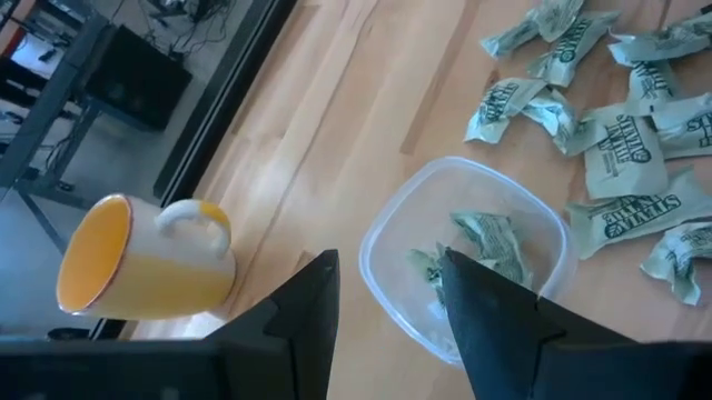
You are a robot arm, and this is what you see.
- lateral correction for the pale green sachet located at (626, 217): Right
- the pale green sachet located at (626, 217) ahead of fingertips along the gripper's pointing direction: 6.6 centimetres
